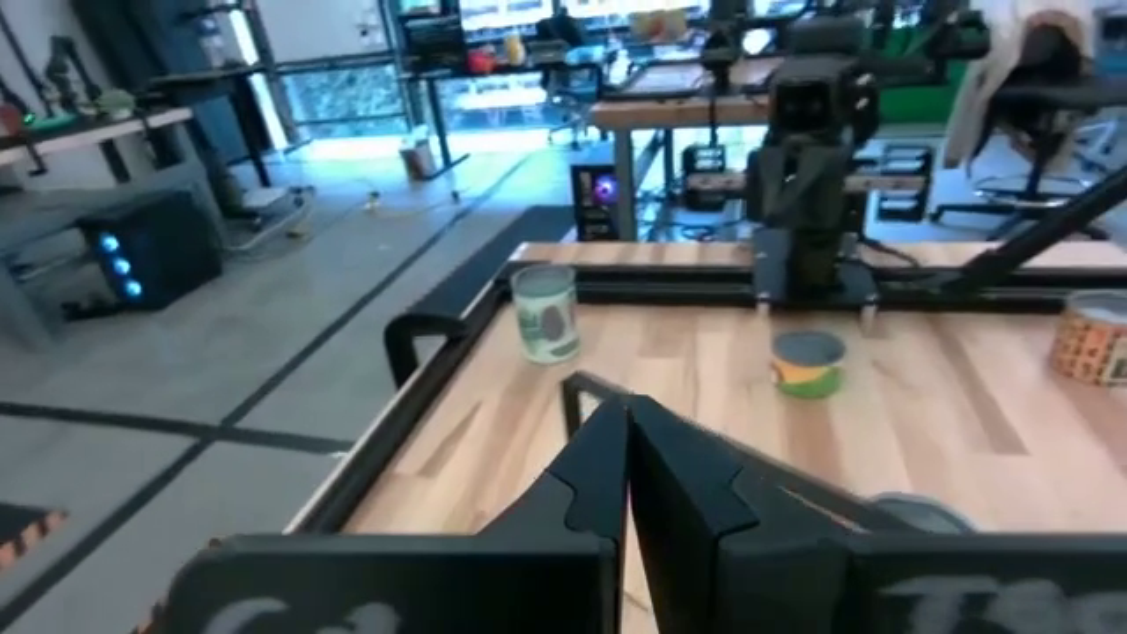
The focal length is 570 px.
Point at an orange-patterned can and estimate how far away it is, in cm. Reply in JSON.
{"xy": [1089, 346], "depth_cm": 47.1}
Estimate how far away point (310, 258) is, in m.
3.218
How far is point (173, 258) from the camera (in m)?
2.851
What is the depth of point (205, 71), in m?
3.828
